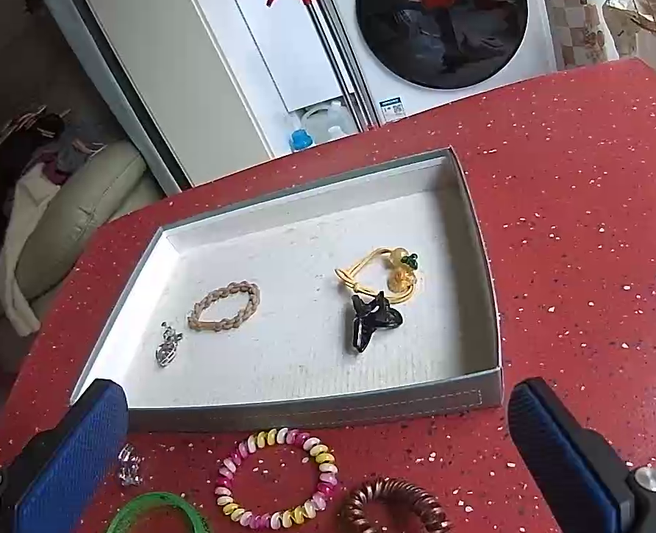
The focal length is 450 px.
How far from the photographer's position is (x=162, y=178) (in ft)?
4.105

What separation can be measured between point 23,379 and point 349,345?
36.7cm

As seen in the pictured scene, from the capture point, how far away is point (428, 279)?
299 millimetres

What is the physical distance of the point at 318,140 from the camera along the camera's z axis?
1.338 meters

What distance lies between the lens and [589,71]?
42.6 centimetres

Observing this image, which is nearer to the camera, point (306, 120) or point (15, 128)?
point (15, 128)

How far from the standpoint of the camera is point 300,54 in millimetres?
1264

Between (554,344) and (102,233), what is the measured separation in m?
0.578

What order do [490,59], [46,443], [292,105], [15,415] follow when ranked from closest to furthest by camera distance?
1. [46,443]
2. [15,415]
3. [490,59]
4. [292,105]

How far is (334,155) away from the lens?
1.599 feet

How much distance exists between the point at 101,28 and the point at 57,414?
3.245 feet

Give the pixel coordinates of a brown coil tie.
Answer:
(398, 525)

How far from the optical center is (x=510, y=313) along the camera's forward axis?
25.7 centimetres

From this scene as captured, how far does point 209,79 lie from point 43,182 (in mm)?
541

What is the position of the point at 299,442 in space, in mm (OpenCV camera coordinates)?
(-15, 99, 239)

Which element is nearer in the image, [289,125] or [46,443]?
[46,443]

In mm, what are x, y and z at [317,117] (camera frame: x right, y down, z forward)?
(-33, -480, 1403)

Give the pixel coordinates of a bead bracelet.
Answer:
(277, 481)

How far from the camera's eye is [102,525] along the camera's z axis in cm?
23.9
